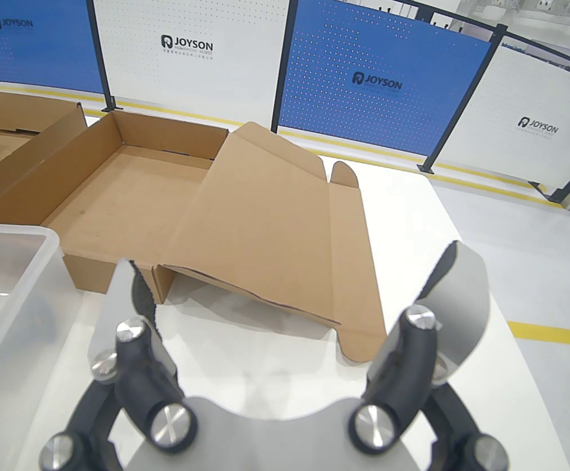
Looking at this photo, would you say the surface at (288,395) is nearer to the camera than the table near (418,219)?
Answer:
yes
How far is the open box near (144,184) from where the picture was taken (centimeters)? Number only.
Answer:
43.1
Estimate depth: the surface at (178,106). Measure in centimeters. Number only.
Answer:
237.4
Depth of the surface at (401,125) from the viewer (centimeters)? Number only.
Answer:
230.8
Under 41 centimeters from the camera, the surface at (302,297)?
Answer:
yes
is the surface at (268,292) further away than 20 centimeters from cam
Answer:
yes
